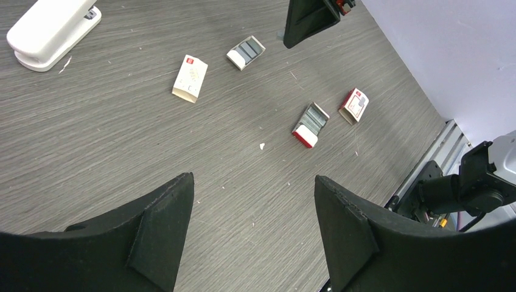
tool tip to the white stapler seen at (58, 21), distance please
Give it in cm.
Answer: 25.4 cm.
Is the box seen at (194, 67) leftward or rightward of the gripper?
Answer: Left.
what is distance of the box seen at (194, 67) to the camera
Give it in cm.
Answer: 33.0 cm.
